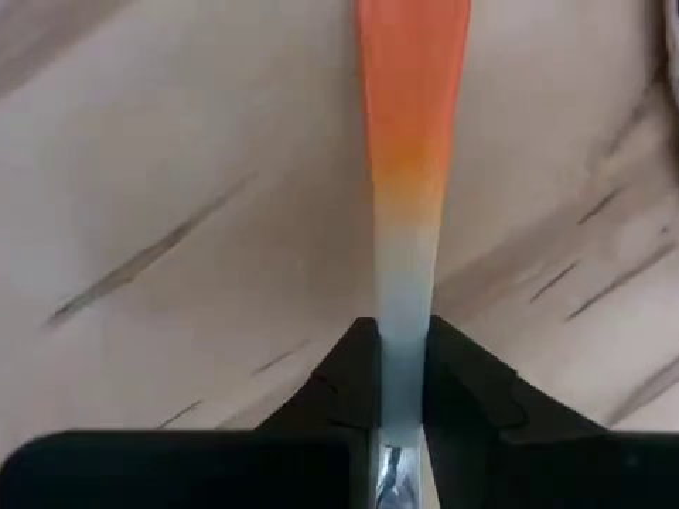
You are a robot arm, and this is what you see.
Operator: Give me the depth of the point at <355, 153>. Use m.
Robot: 0.097 m
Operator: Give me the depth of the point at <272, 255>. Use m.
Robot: 0.101 m
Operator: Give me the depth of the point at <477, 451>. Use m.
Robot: 0.062 m
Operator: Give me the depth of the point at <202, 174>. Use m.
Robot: 0.094 m
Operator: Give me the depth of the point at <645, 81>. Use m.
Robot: 0.097 m
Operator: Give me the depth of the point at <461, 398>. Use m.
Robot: 0.068 m
